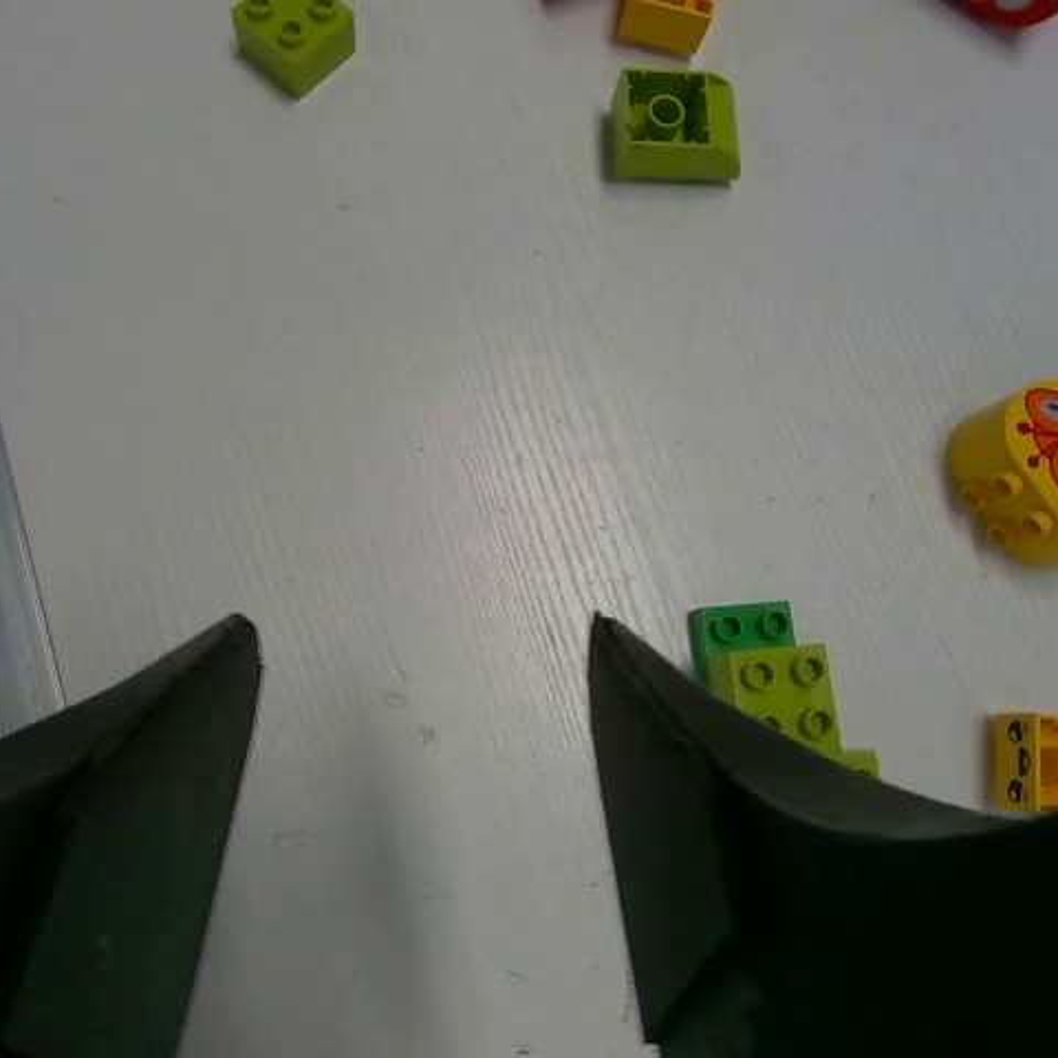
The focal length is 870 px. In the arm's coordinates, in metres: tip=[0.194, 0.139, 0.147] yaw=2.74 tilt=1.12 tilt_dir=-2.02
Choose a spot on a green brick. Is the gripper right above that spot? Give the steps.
Green brick: at (294, 42)
Where the gripper would land: (398, 686)
Offset right in the picture ≈ -0.045 m
Offset up in the picture ≈ 0.223 m
Picture right, in the arm's axes = (cos(yaw), sin(yaw)) = (cos(2.74), sin(2.74)) = (-0.920, 0.391)
Picture up, in the arm's axes = (-sin(yaw), cos(yaw)) = (-0.391, -0.920)
Move = offset right * picture right + offset up * picture up = -0.045 * (-0.920, 0.391) + 0.223 * (-0.391, -0.920) = (-0.046, -0.223) m
Goal = tip + move = (0.194, 0.139) + (-0.046, -0.223) = (0.148, -0.084) m
Distance to move = sqrt((-0.046)^2 + (-0.223)^2) = 0.228 m
Lined up (within 0.02 m)? 0.228 >= 0.02, so no
